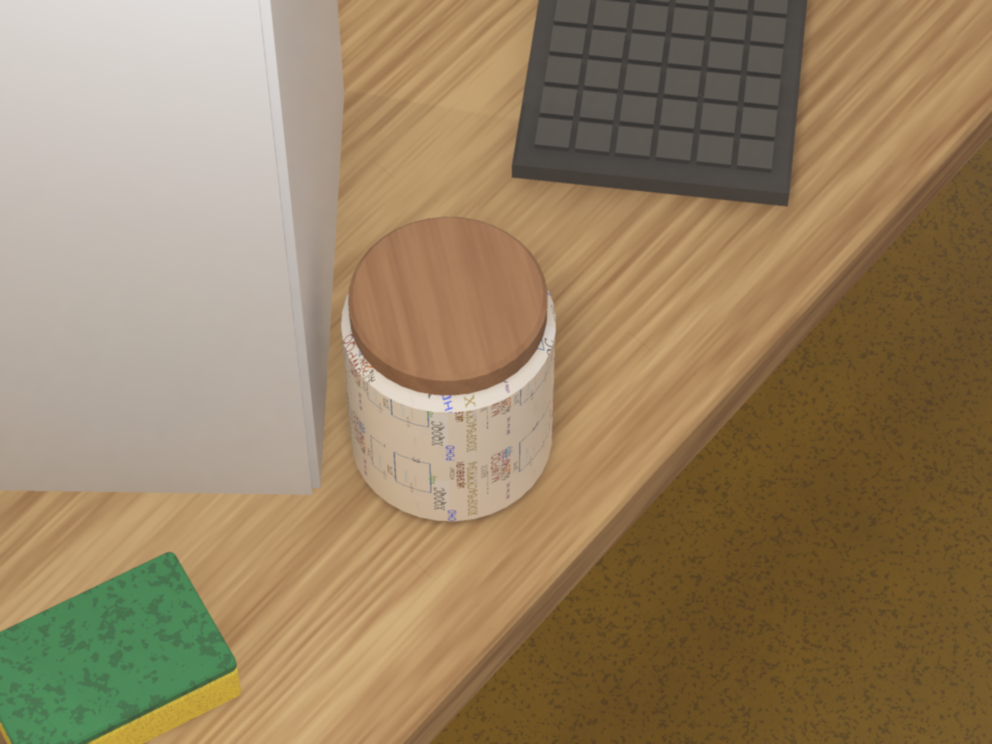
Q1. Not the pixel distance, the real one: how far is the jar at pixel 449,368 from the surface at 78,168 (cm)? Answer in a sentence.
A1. That's roughly 17.9 cm.

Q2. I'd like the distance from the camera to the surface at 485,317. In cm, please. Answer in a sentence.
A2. I'd estimate 111.7 cm.

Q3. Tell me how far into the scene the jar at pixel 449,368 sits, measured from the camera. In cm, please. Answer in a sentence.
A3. I'd estimate 110.3 cm.

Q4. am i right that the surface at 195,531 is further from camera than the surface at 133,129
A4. yep

